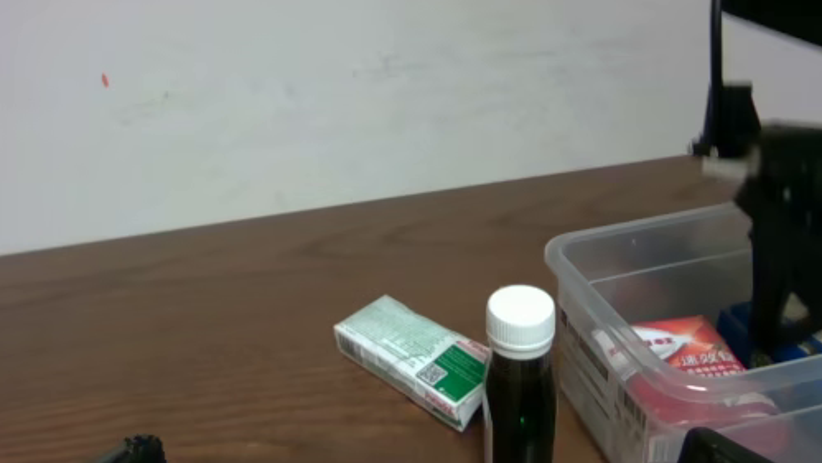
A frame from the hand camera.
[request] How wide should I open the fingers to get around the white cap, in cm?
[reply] Something like 2.8 cm.
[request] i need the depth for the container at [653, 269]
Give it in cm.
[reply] The container at [653, 269] sits about 33.1 cm away.
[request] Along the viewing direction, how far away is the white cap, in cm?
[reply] Close to 23.0 cm.
